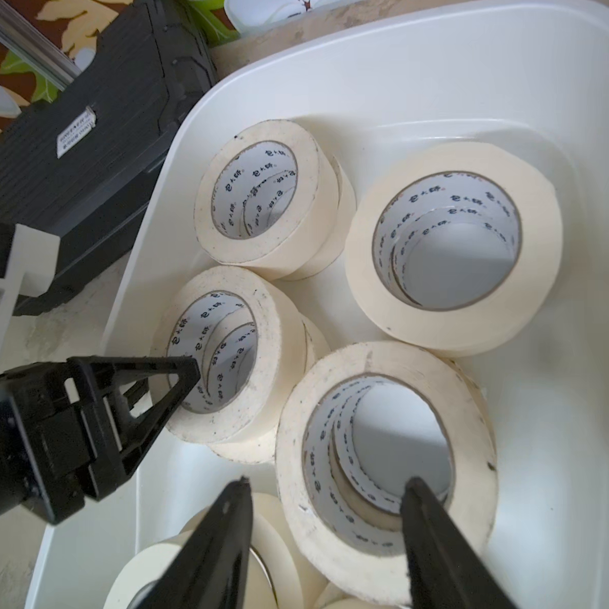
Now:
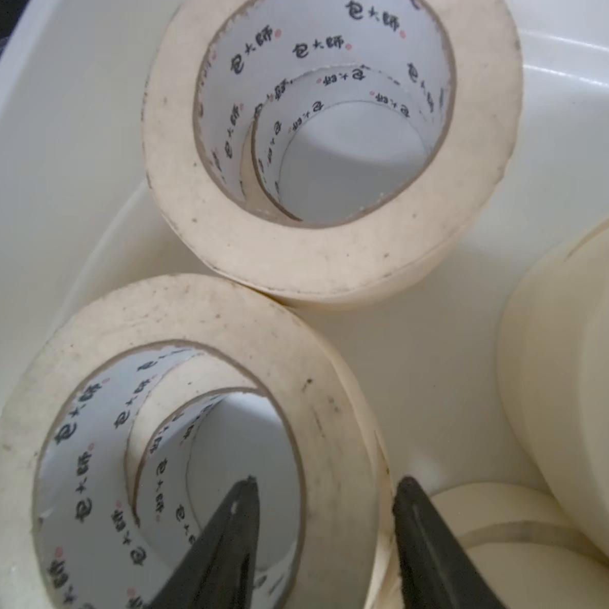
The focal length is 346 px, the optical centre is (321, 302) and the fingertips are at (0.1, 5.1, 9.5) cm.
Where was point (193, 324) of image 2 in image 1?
[215, 284]
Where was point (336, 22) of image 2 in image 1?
[264, 158]
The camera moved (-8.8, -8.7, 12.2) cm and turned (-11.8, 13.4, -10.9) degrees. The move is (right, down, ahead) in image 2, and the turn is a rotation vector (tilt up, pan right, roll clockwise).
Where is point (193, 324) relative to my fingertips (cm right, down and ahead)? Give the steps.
Same point in image 1: (215, 284)
Lens distortion: small
Without the rotation = (215, 284) rotated by (11.8, -13.4, 10.9) degrees = (125, 173)
Parallax in y = 173 - 324 = -151 px
Pixels from centre = 173 - 302 = -129 px
Depth = (focal length * move down - pixels from centre * move ahead) / parallax = (346 * (-8.7) - (-129) * 12.2) / (-151) = (-3010.2 - (-1573.8)) / (-151) = -1436.4 / (-151) = 9.5 cm
Right of the camera = (x - centre x) * depth / focal length = (193 - 321) * 9.5 / 346 = -3.5 cm
Down from the camera = (y - centre y) * depth / focal length = (324 - 302) * 9.5 / 346 = 0.6 cm
Offset = (right, down, depth) - fingertips = (-3.5, 0.6, 9.5) - (0.1, 5.1, 9.5) = (-3.6, -4.5, 0.0) cm
Would the fingertips close on that exact spot? no
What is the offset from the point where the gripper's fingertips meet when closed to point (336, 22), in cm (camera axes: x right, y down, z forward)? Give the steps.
Same point in image 1: (264, 158)
Lens distortion: small
Without the rotation = (264, 158) rotated by (11.8, -13.4, 10.9) degrees = (205, 33)
Parallax in x = 205 - 336 = -131 px
Pixels from centre = 205 - 321 = -116 px
Depth = (focal length * move right - pixels from centre * move ahead) / parallax = (346 * (-8.8) - (-116) * 12.2) / (-131) = (-3044.8 - (-1415.2)) / (-131) = -1629.6 / (-131) = 12.4 cm
Right of the camera ≈ 0.5 cm
Down from the camera ≈ -9.4 cm
Offset = (right, down, depth) - fingertips = (0.5, -9.4, 12.4) - (0.1, 5.1, 9.5) = (0.4, -14.5, 2.9) cm
Would the fingertips close on that exact spot? no
